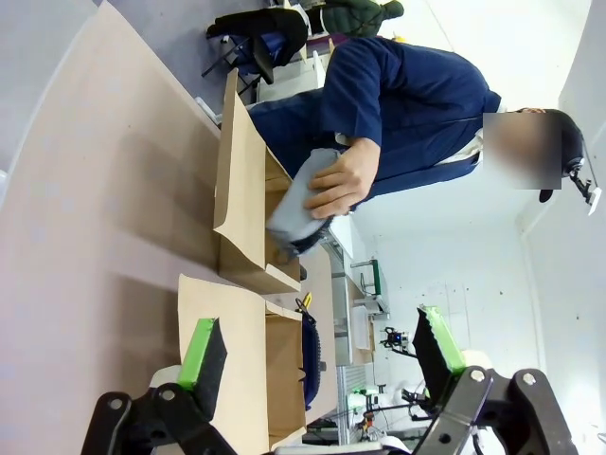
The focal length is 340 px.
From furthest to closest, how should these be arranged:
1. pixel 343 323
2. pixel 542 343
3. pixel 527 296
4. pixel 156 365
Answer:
1. pixel 527 296
2. pixel 542 343
3. pixel 343 323
4. pixel 156 365

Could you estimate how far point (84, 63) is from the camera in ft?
1.020

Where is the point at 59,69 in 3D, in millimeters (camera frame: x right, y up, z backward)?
(-264, 176, -274)

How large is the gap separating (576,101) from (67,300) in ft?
11.189

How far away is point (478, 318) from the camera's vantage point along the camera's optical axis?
3382mm

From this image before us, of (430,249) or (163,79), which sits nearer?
(163,79)

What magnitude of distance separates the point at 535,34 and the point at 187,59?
8.814 feet

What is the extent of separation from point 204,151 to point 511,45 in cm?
286.4

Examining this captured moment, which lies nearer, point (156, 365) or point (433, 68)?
point (156, 365)

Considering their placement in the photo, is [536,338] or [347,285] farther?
[536,338]

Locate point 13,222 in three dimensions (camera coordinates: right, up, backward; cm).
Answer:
(-25.4, 0.9, -22.5)

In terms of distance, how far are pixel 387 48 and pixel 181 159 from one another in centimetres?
44.5

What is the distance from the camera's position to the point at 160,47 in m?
1.631

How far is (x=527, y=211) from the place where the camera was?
3367mm

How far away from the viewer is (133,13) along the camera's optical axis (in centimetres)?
139.3

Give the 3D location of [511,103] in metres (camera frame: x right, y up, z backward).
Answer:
(1.954, 1.203, -2.640)

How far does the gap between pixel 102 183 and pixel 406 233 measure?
13.620 ft

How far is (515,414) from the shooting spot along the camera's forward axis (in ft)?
0.264

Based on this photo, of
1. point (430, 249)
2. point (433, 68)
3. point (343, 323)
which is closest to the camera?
point (433, 68)

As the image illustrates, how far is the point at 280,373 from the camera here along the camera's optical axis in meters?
0.631

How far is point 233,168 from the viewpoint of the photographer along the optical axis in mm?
412

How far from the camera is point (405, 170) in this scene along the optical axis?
0.784 meters

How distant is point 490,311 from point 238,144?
12.354 feet
